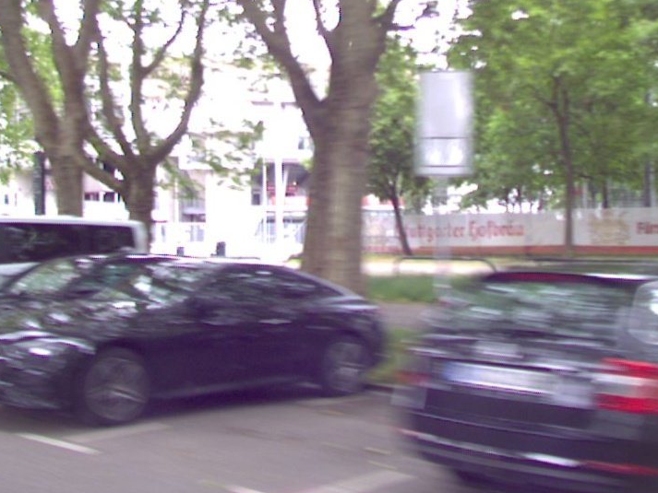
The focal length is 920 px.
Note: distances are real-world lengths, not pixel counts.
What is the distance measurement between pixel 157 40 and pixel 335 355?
2801cm

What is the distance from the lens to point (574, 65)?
3757cm

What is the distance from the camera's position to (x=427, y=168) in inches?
434

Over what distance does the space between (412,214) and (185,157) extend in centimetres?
3046

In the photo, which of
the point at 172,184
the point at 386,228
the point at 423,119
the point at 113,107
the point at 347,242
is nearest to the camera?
the point at 423,119

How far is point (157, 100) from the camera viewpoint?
96.2 feet

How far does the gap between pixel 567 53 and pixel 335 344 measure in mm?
29906

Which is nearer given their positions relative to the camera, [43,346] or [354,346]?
[43,346]

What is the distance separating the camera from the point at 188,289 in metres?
10.2

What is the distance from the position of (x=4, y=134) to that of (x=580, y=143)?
27722 mm

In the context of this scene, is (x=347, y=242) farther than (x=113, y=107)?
No

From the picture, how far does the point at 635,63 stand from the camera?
41.9m

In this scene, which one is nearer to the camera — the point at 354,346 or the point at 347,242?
the point at 354,346

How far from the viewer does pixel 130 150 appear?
26749mm

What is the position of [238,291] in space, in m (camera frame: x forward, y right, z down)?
(10.46, -1.04, 0.50)

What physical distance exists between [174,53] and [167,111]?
725 centimetres

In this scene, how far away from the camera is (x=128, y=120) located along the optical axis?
2915 cm

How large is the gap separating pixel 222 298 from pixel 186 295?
1736 mm

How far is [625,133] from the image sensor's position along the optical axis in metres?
42.7

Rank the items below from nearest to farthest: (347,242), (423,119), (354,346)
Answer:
1. (354,346)
2. (423,119)
3. (347,242)

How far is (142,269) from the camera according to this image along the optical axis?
9.57m

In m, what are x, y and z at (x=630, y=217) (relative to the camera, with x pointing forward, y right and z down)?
(41.49, 13.41, -1.24)

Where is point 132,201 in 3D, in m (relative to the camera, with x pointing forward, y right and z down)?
(27.31, -5.91, -1.32)
